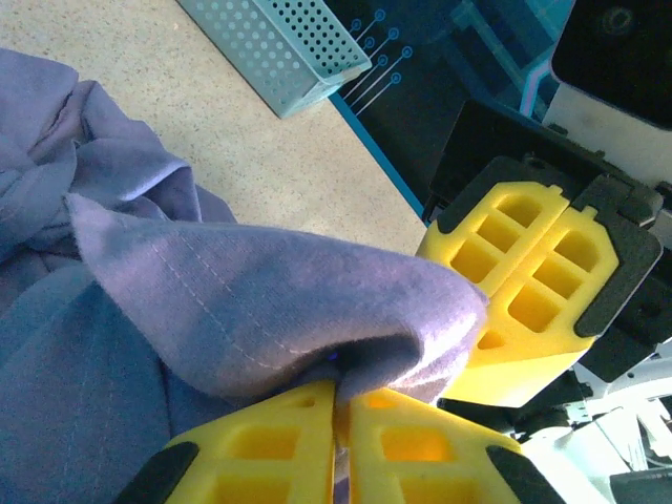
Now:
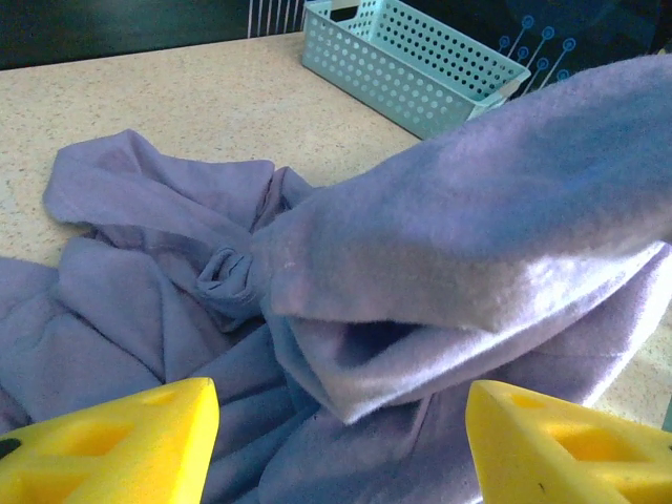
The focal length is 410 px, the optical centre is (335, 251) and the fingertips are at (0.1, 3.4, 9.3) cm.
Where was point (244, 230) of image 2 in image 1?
[20, 152]
